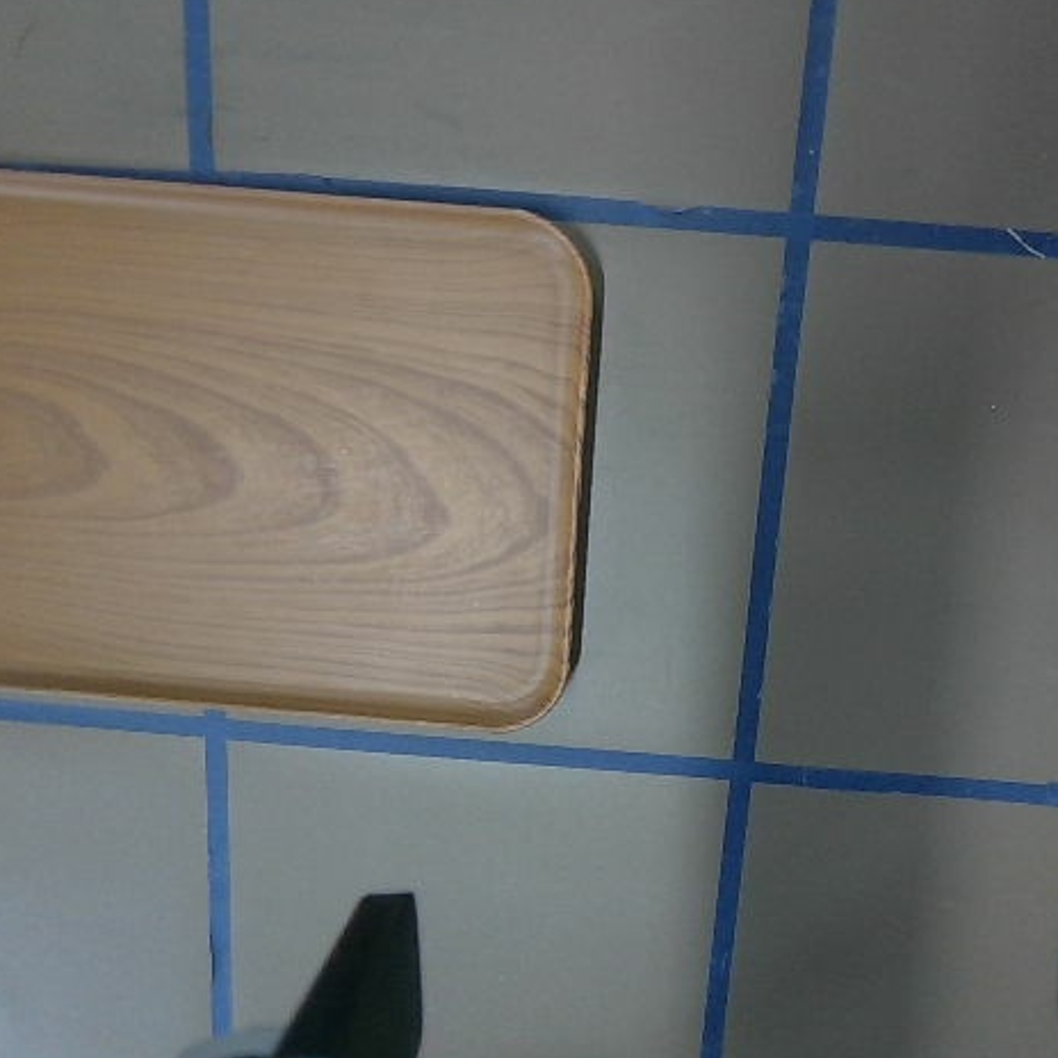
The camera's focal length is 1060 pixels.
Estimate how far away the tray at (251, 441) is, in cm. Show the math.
Actual span ≈ 22.5 cm
Opposite edges: (222, 702), (261, 193)
Apparent span = sqrt((261 - 222)^2 + (702 - 193)^2) = 510 px
Distance from the camera = focal length * actual span / apparent span = 1060 * 22.5 / 510 = 46.8 cm
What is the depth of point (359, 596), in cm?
47.0
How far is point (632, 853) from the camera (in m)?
0.498
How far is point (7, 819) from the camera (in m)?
0.502
